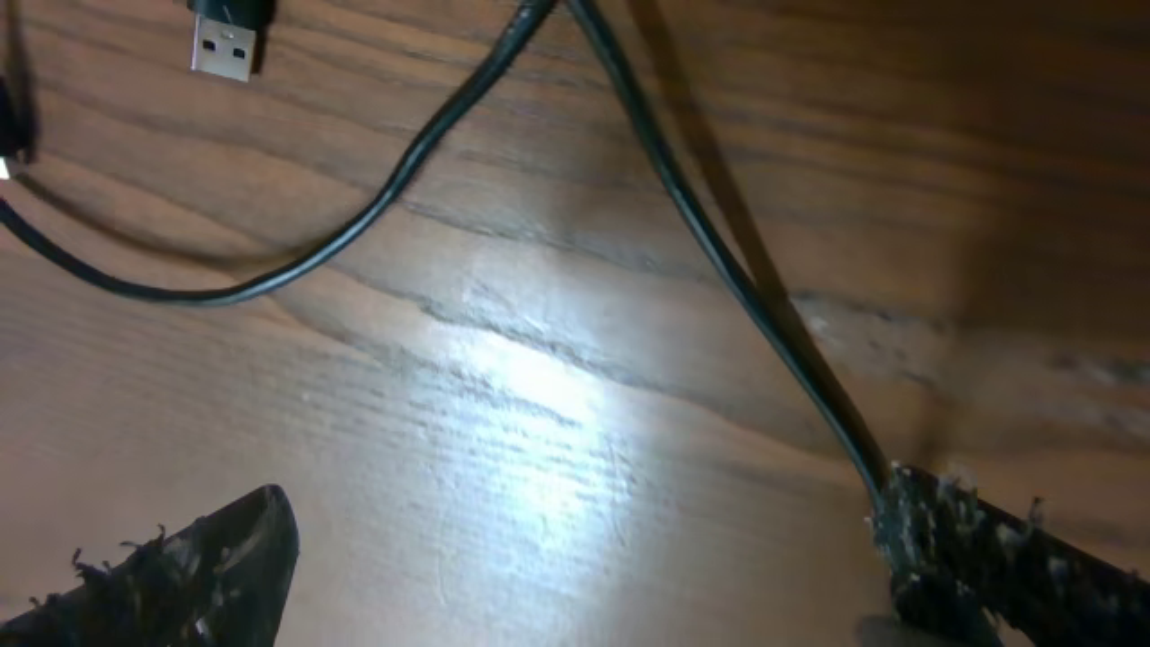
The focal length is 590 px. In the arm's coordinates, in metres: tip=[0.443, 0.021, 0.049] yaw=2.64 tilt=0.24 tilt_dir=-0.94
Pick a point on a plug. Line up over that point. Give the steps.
Plug: at (218, 38)
Spot straight below the gripper: (619, 386)
Gap right in the image ~ -0.099 m
Gap up in the image ~ 0.084 m
Image right, in the arm's axes = (cos(yaw), sin(yaw)) = (cos(2.64), sin(2.64)) = (-0.877, 0.481)
Image up, in the arm's axes = (-sin(yaw), cos(yaw)) = (-0.481, -0.877)
Move = gap right * image right + gap up * image up = -0.099 * (-0.877, 0.481) + 0.084 * (-0.481, -0.877) = (0.046, -0.121) m
New position = tip + move = (0.443, 0.021) + (0.046, -0.121) = (0.489, -0.100) m
Length of the move = sqrt(0.046**2 + (-0.121)**2) = 0.129 m
Lined up already (within 0.02 m)? 0.129 >= 0.02, so no
